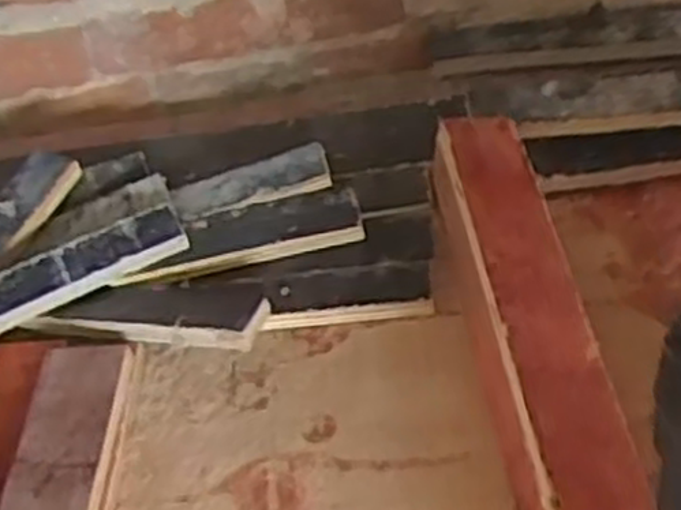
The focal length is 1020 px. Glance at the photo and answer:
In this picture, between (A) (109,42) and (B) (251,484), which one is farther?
(A) (109,42)

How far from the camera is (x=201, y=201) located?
0.68 meters

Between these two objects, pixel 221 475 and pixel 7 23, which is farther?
pixel 7 23

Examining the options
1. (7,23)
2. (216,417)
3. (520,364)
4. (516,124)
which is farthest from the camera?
(7,23)

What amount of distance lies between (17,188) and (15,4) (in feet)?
0.50

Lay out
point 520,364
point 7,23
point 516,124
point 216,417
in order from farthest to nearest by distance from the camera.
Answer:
point 7,23 > point 516,124 > point 216,417 > point 520,364

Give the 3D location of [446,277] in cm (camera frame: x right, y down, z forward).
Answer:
(6.8, 1.4, 64.6)

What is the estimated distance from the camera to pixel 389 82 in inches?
33.08

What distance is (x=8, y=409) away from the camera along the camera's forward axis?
610mm

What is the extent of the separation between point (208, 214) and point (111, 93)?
0.621 ft

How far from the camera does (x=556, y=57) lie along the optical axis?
31.04 inches

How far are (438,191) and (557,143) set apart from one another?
9.0 centimetres

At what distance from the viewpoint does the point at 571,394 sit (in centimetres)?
50.9

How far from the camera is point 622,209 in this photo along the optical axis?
26.95 inches

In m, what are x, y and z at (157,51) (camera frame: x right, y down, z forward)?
(-0.137, -0.154, 0.792)

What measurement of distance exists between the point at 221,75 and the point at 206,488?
365 millimetres

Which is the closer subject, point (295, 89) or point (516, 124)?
point (516, 124)

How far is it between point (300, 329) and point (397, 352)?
63 mm

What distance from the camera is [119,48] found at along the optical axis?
2.583ft

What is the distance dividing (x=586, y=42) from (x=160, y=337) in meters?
0.41

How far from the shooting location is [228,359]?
2.042 ft

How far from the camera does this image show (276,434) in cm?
58.4

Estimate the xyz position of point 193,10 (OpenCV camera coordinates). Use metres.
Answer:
(-0.108, -0.181, 0.773)
